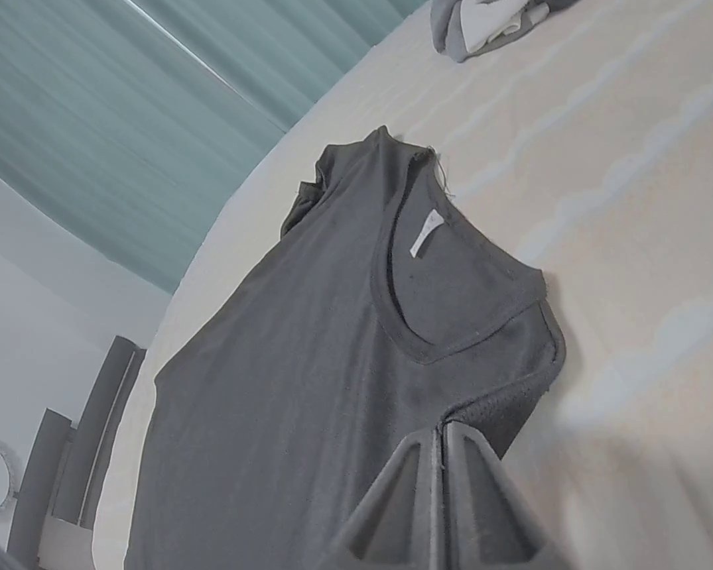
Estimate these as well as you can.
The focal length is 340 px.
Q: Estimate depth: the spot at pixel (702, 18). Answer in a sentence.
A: The z-distance from the camera to the spot at pixel (702, 18) is 10.3 cm.
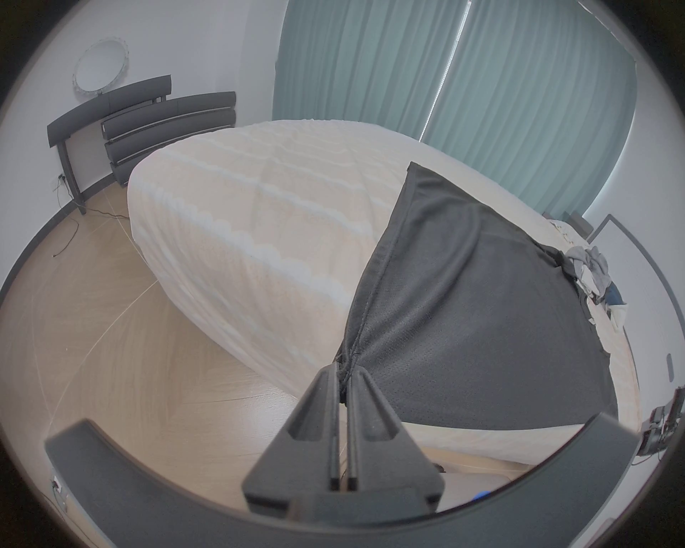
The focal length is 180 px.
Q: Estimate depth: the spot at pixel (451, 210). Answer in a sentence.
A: The z-distance from the camera to the spot at pixel (451, 210) is 23.5 cm.
